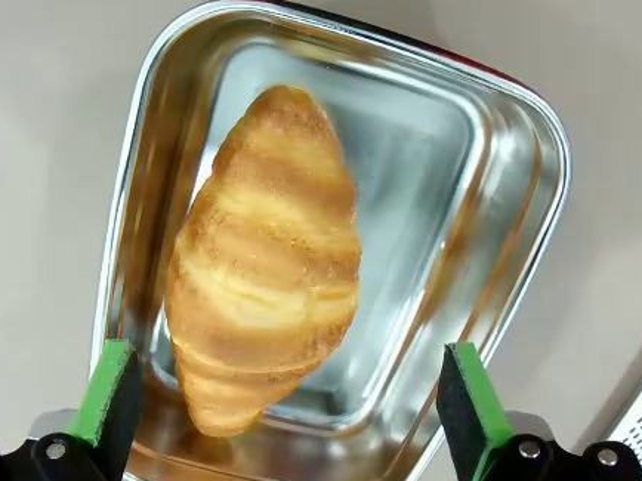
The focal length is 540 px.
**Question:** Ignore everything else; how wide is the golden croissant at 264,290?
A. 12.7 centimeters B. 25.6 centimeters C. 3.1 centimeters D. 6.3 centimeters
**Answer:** D

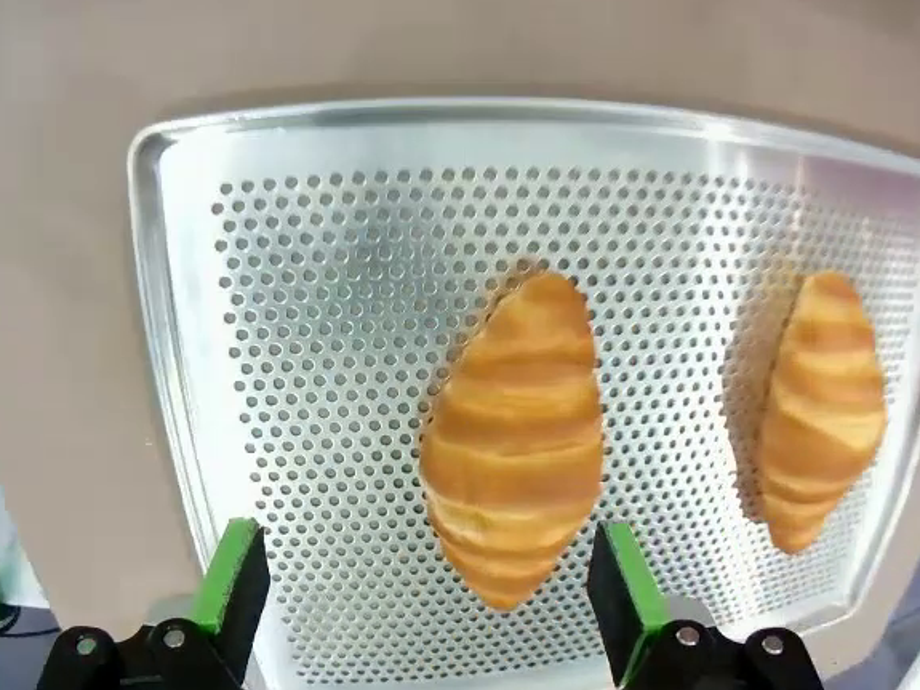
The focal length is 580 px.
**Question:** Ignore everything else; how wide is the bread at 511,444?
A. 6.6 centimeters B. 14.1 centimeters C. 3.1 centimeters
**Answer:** A

